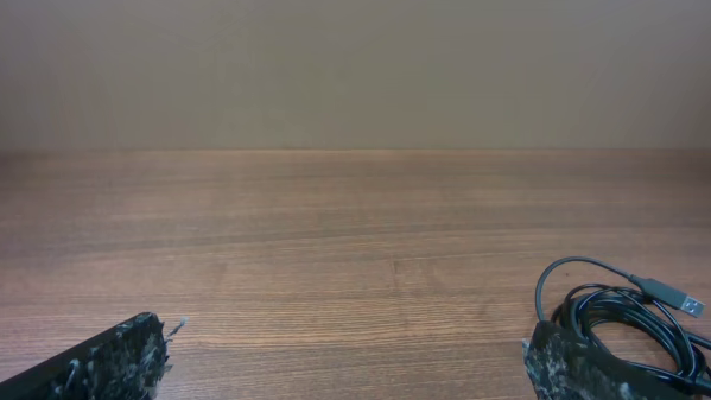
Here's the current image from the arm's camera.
**Question:** Estimate the camera's range to the point at [704, 188]. I need it in meters.
**Answer:** 0.551 m

**Question:** Give the 3D distance separating the point at [533, 278] and the point at [704, 188]. I need it in meters.
**Answer:** 0.388 m

**Question:** The point at [604, 81] is how far from the point at [532, 31] (meters)?
**Answer:** 0.153 m

